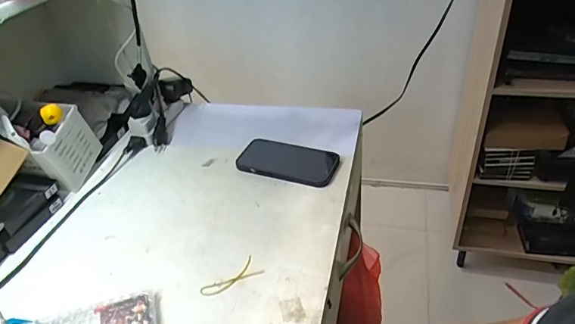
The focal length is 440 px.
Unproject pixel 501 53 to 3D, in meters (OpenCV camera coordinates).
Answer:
(0.451, -0.229, 0.923)

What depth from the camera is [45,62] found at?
899 millimetres

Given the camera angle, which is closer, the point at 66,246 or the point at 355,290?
the point at 66,246

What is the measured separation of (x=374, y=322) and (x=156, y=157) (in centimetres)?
54.2

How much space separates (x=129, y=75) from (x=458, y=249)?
3.420ft

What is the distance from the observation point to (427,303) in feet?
4.720

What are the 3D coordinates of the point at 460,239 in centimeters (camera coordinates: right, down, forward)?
(51.6, 23.1, 130.5)

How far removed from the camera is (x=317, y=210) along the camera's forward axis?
0.604 meters

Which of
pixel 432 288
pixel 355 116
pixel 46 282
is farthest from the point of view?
pixel 432 288

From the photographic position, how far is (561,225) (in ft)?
3.934

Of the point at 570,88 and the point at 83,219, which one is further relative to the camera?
the point at 570,88

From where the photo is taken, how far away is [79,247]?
58.6 centimetres

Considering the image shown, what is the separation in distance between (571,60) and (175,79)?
2.693 ft

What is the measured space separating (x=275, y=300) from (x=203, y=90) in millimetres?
1785

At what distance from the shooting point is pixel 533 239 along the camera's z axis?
122.4cm

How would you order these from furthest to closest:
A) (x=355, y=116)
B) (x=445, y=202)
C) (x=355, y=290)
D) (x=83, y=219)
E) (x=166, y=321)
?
(x=445, y=202), (x=355, y=290), (x=355, y=116), (x=83, y=219), (x=166, y=321)

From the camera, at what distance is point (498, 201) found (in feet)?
4.139

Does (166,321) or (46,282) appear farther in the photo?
(46,282)

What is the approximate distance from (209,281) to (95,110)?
0.442 metres

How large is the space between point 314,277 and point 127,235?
265 millimetres

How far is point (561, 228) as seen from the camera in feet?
3.941

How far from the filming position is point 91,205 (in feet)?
2.138

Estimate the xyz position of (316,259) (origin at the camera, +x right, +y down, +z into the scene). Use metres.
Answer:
(0.035, 0.117, 0.525)
